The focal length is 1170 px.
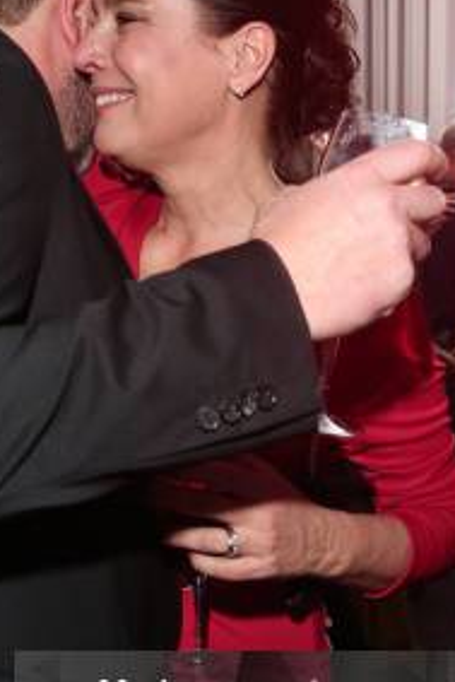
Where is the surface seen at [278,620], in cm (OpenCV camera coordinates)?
(7, 37, 156)

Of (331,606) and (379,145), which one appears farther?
(331,606)

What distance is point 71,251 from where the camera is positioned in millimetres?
966

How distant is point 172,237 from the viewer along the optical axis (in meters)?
1.84

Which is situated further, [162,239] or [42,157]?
[162,239]

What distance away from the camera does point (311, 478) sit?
1.51 metres

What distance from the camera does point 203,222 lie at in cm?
178

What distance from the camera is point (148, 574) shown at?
1.10m

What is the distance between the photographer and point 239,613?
5.08 feet

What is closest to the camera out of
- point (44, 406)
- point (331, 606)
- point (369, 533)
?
point (44, 406)

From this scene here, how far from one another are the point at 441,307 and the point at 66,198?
13.8 feet

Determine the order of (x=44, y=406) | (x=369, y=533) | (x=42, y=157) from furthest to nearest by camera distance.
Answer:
(x=369, y=533) → (x=42, y=157) → (x=44, y=406)

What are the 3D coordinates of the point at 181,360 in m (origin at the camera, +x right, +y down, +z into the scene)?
(-0.03, 0.01, 0.80)

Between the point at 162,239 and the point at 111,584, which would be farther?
the point at 162,239

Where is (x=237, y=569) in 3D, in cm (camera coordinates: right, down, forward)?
(1, 23, 116)

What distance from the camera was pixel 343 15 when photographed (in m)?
1.86

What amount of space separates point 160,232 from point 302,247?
1.05 meters

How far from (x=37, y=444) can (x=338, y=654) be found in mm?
1377

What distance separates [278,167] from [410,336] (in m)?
0.38

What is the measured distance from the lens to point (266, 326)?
818 millimetres

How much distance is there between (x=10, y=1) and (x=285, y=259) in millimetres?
696

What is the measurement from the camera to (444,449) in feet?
5.49

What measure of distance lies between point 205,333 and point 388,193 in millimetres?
172
